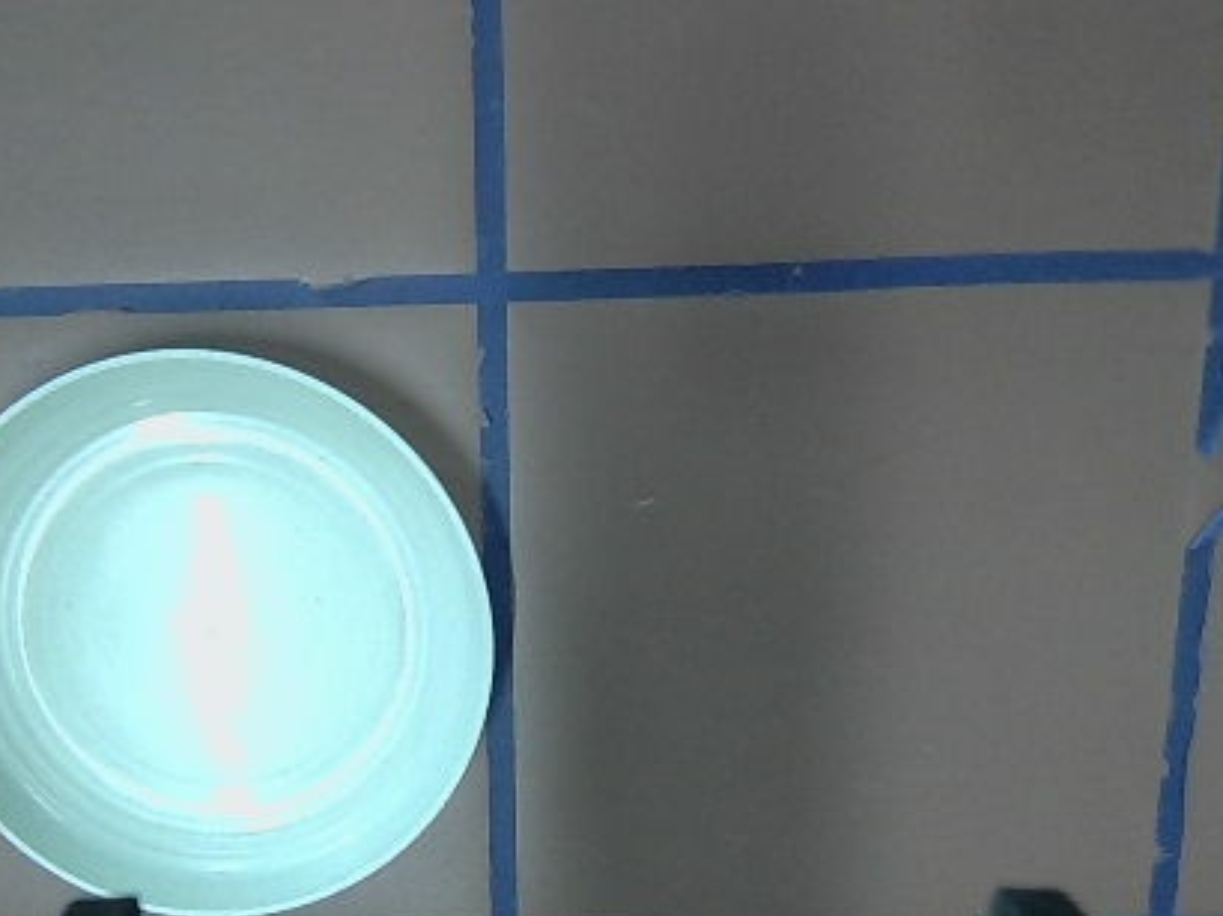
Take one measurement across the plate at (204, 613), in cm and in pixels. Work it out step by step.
Physical span: about 19.8 cm
Edge pixels: (199, 350), (199, 914)
Span in pixels = 914 - 350 = 564 px
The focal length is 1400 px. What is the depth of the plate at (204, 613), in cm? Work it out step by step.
Depth = focal length * physical span / span in pixels = 1400 * 19.8 / 564 = 49.1 cm
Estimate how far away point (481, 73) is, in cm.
44.5
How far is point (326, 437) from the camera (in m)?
0.463
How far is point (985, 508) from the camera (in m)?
0.473
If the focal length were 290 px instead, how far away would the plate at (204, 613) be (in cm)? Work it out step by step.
Depth = focal length * physical span / span in pixels = 290 * 19.8 / 564 = 10.2 cm
